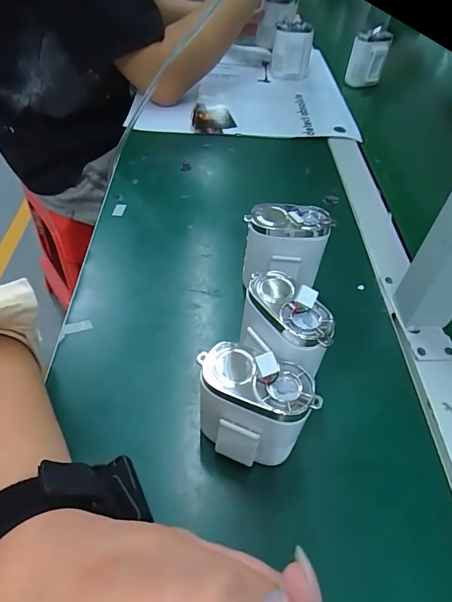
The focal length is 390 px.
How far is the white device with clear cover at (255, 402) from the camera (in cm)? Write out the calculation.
Edges: (199, 403), (322, 403)
Physical size ≈ 7.9 cm
Size in pixels = 322 - 199 = 123 px
Depth = focal length × physical size / size in pixels = 390 × 7.9 / 123 = 25.0 cm
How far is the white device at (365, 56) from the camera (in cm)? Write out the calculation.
Edges: (380, 25), (359, 88)
Physical size ≈ 11.4 cm
Size in pixels = √((380 - 359)² + (88 - 25)²) = 66 px
Depth = focal length × physical size / size in pixels = 390 × 11.4 / 66 = 67.4 cm
